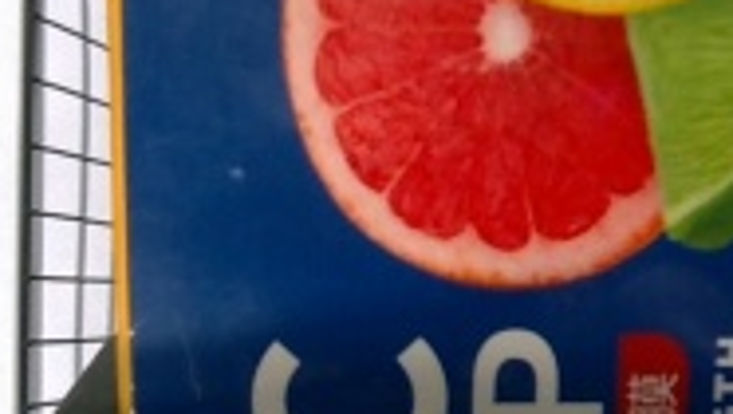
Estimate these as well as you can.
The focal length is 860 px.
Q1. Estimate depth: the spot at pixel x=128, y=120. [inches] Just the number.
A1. 2.5

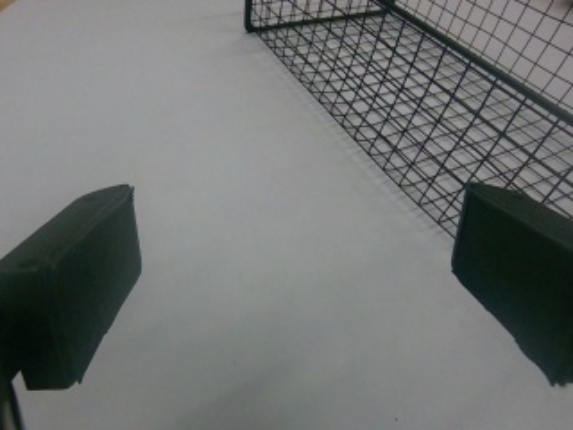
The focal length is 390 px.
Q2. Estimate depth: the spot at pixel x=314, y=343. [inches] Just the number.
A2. 5.8

